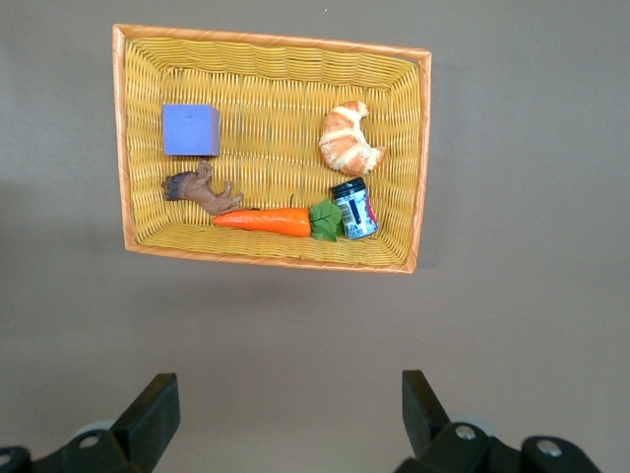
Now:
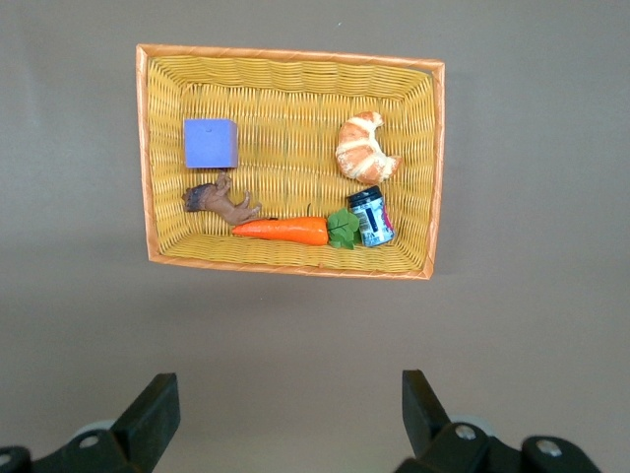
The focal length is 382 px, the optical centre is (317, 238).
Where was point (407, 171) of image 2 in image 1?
[392, 163]
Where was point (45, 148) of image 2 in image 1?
[19, 131]
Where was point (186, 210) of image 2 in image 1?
[165, 198]
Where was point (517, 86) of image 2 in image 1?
[505, 78]
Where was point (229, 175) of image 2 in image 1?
[211, 164]
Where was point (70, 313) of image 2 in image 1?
[45, 303]
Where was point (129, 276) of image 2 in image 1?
[106, 265]
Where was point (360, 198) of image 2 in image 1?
[344, 189]
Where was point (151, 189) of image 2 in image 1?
[128, 176]
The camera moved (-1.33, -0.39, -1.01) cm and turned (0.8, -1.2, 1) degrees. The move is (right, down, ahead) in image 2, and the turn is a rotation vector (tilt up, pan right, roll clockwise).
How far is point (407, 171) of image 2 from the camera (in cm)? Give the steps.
In image 1: (392, 163)
Lens distortion: small
Without the rotation = (392, 163) rotated by (-0.8, 1.2, -1) degrees = (399, 167)
Parallax in x = 399 − 407 = -8 px, too small to triangulate
Depth by eye ≈ 55.0 cm
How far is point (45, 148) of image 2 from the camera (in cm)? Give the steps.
In image 1: (19, 131)
Lens distortion: small
Without the rotation = (19, 131) rotated by (-0.8, 1.2, -1) degrees = (31, 143)
Parallax in x = 31 − 45 = -14 px
Pixels from centre = 31 − 317 = -286 px
Depth = (focal length × move right − pixels from centre × move ahead) ÷ parallax = (382 × (-1.33) − (-286) × (-1.01)) ÷ (-14) = (-508.06 − 288.86) ÷ (-14) = -796.92 ÷ (-14) = 56.9 cm
